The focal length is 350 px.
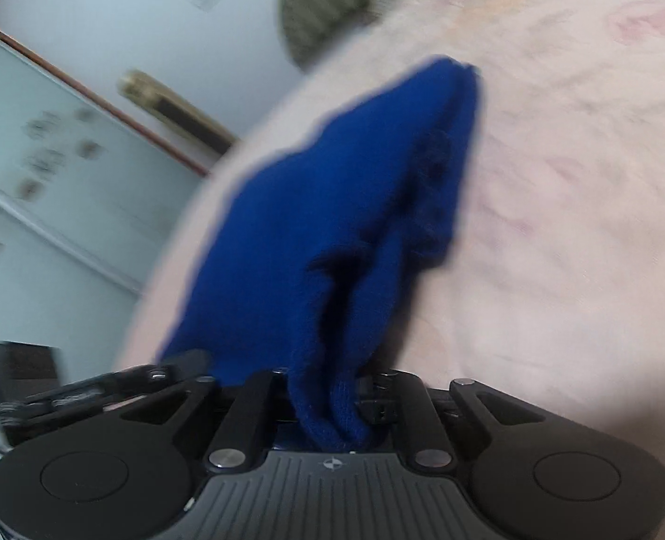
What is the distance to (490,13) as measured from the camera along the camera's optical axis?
0.227 m

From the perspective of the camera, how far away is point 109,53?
1.164 metres

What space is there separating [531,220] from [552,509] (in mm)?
111

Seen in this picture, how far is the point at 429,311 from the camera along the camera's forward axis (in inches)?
5.47

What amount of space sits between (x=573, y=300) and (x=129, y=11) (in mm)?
1792

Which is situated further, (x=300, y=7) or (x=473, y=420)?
(x=300, y=7)

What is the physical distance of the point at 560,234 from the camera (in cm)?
10.8

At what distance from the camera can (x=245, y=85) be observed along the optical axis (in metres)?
1.362

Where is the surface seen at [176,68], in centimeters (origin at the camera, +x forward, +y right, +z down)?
(127.5, -70.5, -91.6)

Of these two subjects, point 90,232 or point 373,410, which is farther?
point 90,232

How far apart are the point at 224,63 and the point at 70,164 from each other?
0.787m

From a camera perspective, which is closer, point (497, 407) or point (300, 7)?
point (497, 407)

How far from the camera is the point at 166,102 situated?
45.79 inches

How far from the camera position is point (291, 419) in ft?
0.283

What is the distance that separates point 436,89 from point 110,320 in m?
1.189

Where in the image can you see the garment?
[335,204]

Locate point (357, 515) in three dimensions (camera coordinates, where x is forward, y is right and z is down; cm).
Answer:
(4.2, 0.4, 3.6)

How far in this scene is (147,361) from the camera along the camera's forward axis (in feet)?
1.527
